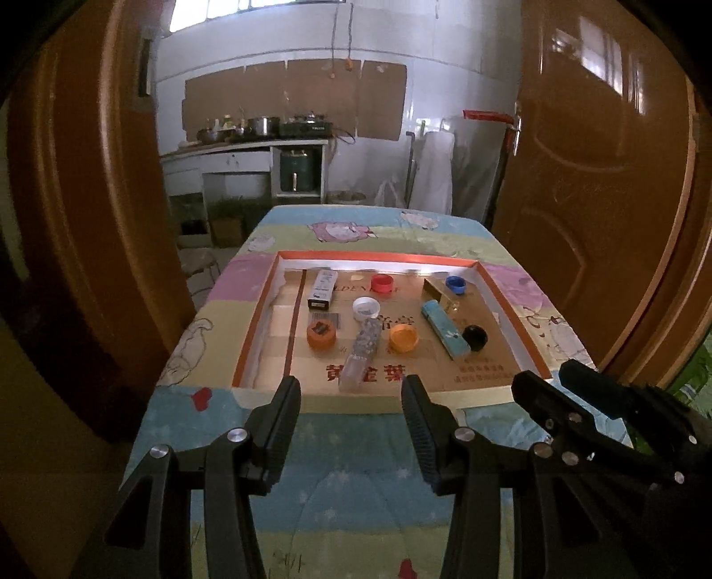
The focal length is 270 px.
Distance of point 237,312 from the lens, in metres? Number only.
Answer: 0.31
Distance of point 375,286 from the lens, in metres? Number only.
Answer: 0.35
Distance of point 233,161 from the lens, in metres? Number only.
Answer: 1.42
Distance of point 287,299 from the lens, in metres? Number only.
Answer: 0.33
